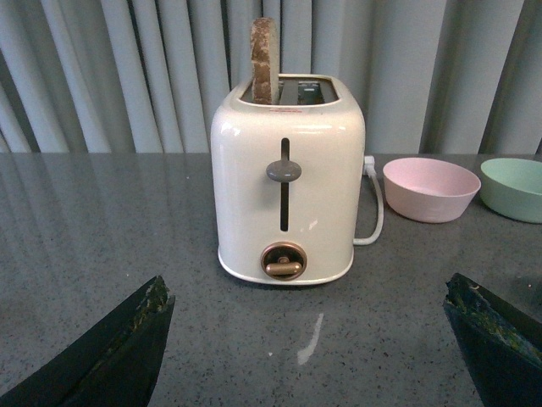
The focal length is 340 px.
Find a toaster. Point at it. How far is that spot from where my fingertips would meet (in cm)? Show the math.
Where the fingertips would meet: at (300, 279), depth ≈ 10.2 cm
Toaster: at (286, 158), depth ≈ 24.6 cm
Ahead = object depth - fingertip depth = 24.6 - 10.2 = 14.4 cm
Right of the fingertips ≈ 0.3 cm
Down from the fingertips ≈ -5.7 cm
Straight-line distance = sqrt(ahead^2 + right^2 + down^2) = sqrt(14.4^2 + 0.3^2 + (-5.7)^2) = 15.5 cm
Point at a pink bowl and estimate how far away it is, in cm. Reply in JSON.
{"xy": [446, 186], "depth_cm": 46.8}
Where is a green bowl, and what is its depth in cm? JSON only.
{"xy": [511, 191], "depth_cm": 40.4}
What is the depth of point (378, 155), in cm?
62.5
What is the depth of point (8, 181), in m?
0.534
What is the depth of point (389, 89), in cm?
57.9
